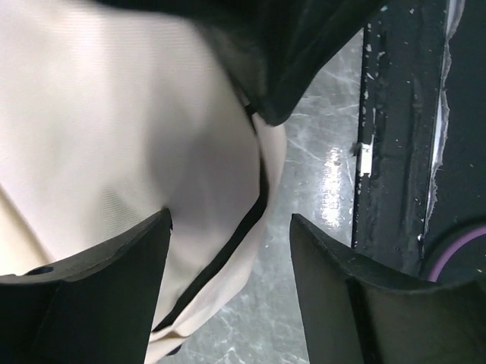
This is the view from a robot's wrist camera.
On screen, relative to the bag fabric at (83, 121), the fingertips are lower.
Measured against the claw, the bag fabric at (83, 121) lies left.
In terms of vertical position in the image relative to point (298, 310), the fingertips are further up.
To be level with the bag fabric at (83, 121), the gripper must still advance 0.04 m.
